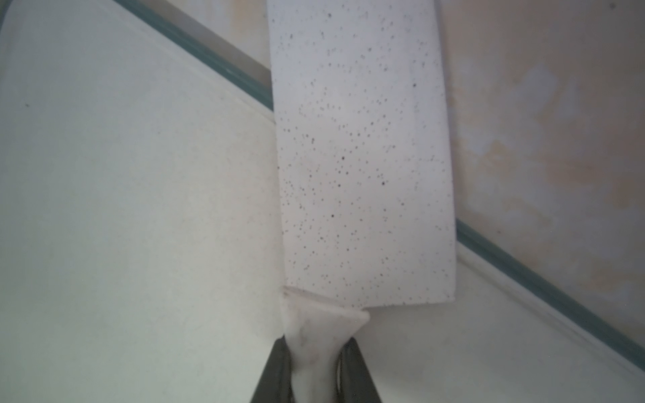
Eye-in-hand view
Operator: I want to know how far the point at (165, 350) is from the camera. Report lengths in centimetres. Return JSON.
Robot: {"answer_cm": 11.1}
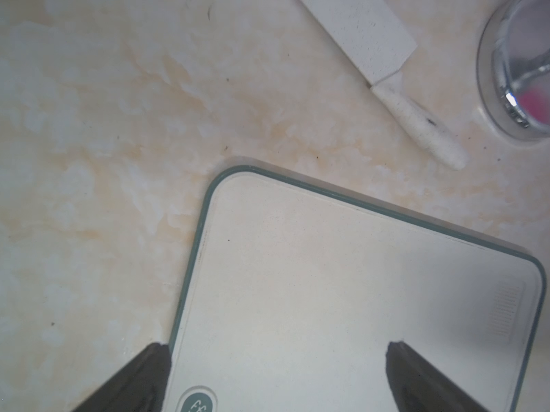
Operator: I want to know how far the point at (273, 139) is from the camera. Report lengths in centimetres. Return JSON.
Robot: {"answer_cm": 21.1}
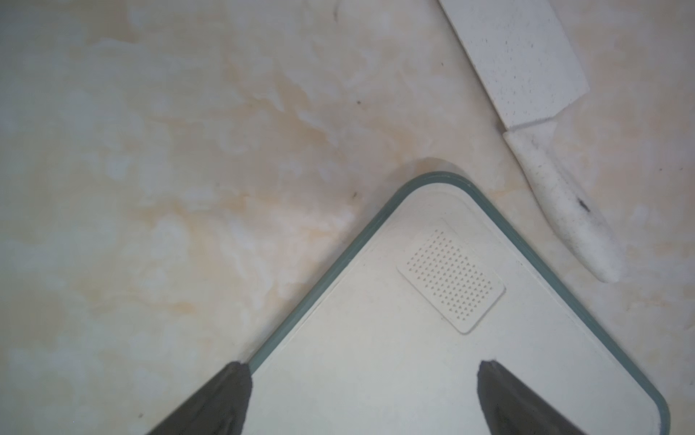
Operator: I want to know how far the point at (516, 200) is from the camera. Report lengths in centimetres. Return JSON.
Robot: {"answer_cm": 16.7}
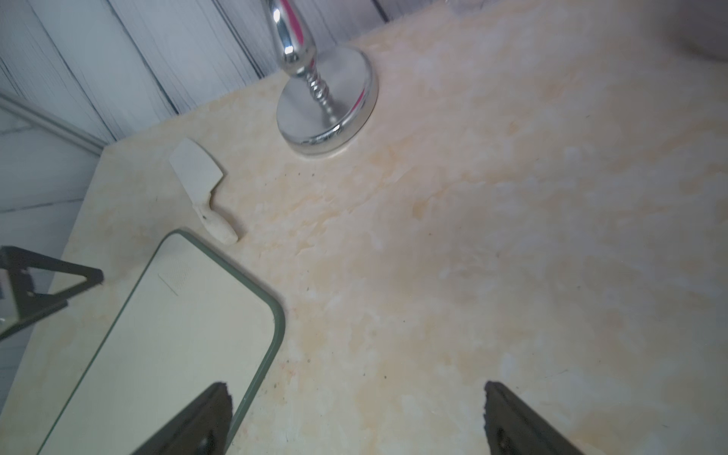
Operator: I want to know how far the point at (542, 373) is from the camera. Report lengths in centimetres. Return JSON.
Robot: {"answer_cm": 18.4}
